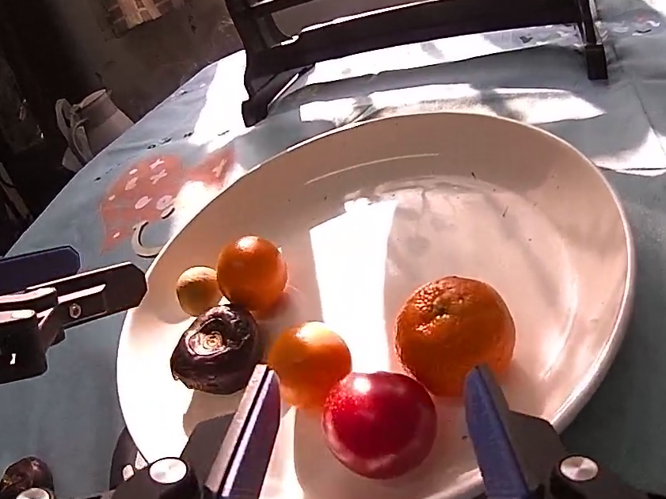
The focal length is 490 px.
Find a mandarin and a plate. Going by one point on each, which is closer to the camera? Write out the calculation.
Mandarin: pixel (453, 334), depth ≈ 16.6 cm
Plate: pixel (462, 165), depth ≈ 28.9 cm
Compare the depths: 16.6 < 28.9
Closer: mandarin
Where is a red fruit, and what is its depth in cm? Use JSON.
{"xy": [380, 422], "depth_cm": 14.9}
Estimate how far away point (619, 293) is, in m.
0.165
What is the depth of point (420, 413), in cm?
15.0
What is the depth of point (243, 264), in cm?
23.7
